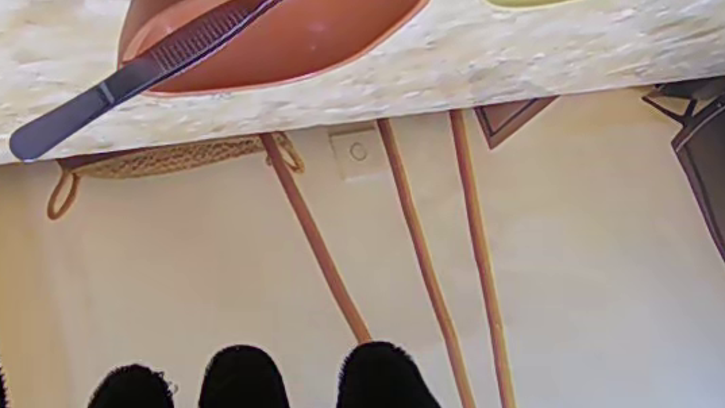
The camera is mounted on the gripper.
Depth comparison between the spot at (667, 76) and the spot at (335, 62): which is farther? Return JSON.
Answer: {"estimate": "spot at (667, 76)"}
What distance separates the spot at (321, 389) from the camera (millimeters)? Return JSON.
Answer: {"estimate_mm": 531}
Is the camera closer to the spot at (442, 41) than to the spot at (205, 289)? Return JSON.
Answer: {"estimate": true}
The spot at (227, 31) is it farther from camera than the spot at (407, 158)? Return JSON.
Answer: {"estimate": false}
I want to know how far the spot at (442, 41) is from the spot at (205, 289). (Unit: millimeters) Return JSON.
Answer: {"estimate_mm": 229}
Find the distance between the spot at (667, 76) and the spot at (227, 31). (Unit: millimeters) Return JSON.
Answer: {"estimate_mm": 600}
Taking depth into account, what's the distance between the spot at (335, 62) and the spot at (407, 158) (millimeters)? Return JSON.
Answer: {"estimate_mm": 346}
